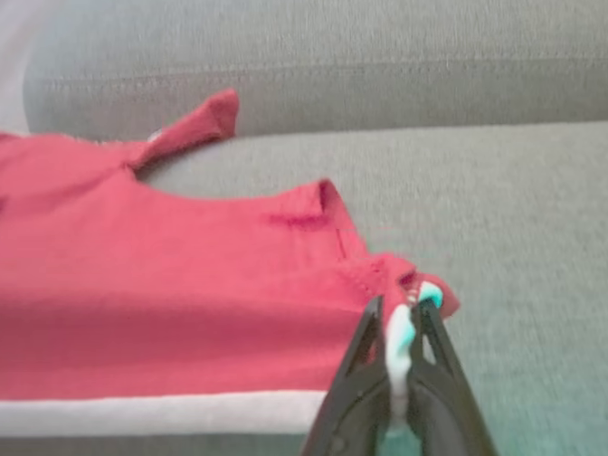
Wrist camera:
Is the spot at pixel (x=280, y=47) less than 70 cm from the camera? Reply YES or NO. YES
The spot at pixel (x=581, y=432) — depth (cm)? 11.2 cm
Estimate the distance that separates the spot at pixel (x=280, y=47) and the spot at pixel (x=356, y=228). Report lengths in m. 0.220 m
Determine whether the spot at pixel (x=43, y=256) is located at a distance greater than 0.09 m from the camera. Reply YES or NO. YES
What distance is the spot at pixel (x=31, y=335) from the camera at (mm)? 166 mm
